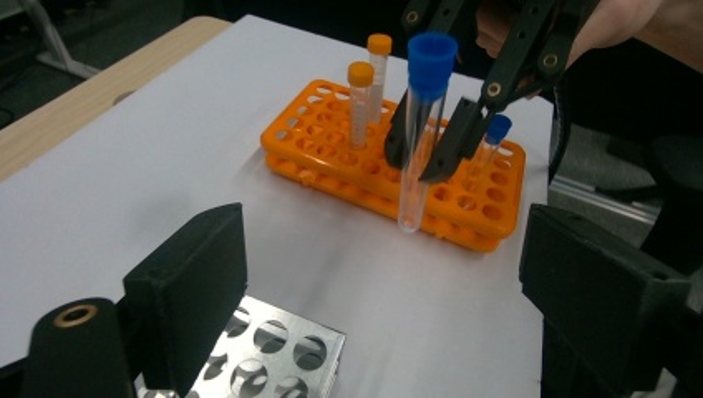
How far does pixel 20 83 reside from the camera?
1.451m

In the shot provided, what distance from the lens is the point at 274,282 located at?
0.980ft

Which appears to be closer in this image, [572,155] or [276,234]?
[276,234]

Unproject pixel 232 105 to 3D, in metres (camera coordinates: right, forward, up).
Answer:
(-0.146, 0.441, 0.115)

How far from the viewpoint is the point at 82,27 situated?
5.762ft

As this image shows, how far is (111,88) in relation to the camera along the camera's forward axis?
47.4 centimetres

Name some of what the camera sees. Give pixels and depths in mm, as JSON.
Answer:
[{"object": "orange rack", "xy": [332, 145], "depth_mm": 342}, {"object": "small blue-capped tube", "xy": [496, 136], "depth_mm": 264}]

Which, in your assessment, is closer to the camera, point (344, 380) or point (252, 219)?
point (344, 380)

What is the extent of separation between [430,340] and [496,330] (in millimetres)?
57

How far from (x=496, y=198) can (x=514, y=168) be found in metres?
0.040

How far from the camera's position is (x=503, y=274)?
0.326 m

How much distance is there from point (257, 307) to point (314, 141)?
0.179 metres

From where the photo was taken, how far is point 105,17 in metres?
1.837

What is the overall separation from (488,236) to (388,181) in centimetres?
9.7

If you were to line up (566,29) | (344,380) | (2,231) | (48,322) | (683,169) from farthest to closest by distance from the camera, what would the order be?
1. (683,169)
2. (2,231)
3. (344,380)
4. (566,29)
5. (48,322)

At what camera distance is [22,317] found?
26.3 cm

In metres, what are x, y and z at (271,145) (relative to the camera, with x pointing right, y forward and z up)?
(-0.076, 0.338, 0.051)

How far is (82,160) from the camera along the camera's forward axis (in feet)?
1.194
